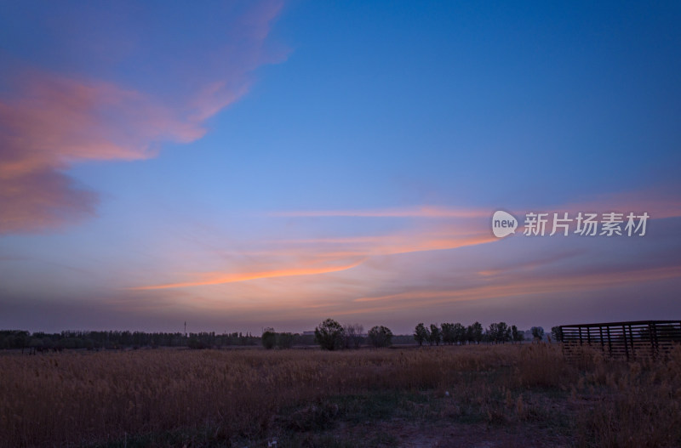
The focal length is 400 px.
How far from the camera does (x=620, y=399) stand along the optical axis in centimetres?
777

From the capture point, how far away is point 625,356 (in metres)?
17.9

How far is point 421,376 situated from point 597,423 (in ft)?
26.0

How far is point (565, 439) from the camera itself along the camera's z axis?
6.83 m

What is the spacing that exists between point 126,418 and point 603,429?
9084 millimetres

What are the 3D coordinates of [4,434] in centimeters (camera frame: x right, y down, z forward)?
(-634, 398, 759)

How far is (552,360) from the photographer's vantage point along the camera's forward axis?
14594 millimetres

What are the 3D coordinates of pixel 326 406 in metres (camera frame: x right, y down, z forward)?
(-0.32, 4.21, 9.26)

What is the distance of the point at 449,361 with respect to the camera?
700 inches

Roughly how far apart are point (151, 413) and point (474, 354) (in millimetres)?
20643

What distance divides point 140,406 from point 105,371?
7772 millimetres

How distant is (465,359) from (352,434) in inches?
530

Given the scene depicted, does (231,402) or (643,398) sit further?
(231,402)

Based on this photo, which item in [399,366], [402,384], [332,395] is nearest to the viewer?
[332,395]

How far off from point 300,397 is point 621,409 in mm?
7055

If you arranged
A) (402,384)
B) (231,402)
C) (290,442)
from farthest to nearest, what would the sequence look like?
1. (402,384)
2. (231,402)
3. (290,442)

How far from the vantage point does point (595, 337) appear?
20.9 metres

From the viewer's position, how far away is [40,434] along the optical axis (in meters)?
7.90

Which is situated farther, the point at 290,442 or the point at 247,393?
the point at 247,393

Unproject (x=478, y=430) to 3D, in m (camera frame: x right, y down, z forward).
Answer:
(2.62, 3.92, 7.62)

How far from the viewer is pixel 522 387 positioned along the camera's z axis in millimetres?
12312

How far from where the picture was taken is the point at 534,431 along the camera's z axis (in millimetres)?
7395
